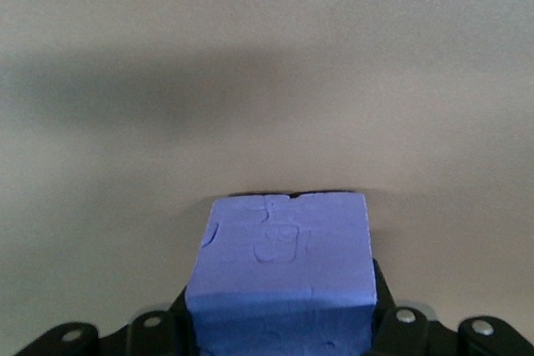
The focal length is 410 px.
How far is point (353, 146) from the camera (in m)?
0.168
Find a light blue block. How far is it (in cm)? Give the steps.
Position in the image: (280, 294)
Edge pixels: (188, 285), (374, 285)
Span in pixels = 374 − 188 = 186 px
Real span ≈ 5.5 cm
Depth = focal length × real span ÷ span in pixels = 410 × 5.5 ÷ 186 = 12.1 cm
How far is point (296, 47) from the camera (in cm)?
15.5
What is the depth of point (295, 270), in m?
0.125
